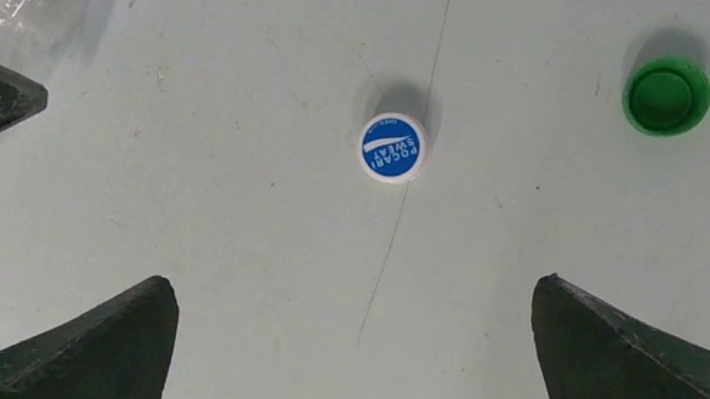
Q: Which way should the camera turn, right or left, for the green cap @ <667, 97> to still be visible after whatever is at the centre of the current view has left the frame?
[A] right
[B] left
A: [A]
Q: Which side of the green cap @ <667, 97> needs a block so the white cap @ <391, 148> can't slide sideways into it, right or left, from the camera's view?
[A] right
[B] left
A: [B]
